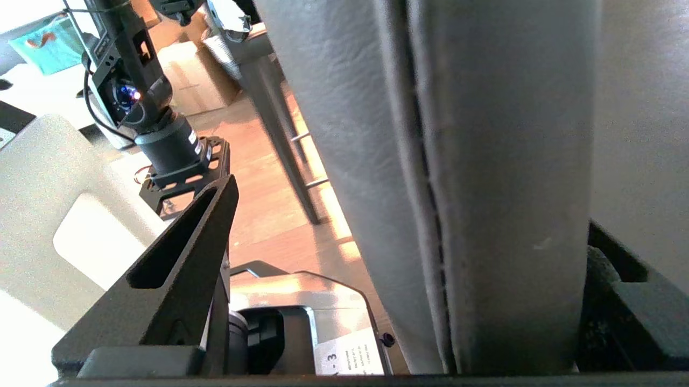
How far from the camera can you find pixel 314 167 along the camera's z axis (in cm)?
126.9

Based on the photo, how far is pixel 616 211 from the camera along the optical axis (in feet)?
2.683
